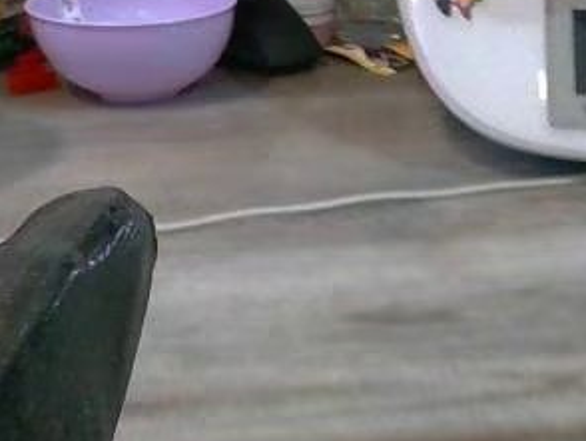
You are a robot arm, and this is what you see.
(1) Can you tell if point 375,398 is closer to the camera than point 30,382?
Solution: no
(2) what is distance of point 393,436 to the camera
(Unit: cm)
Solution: roughly 26.4cm
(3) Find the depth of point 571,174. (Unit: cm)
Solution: roughly 44.2cm
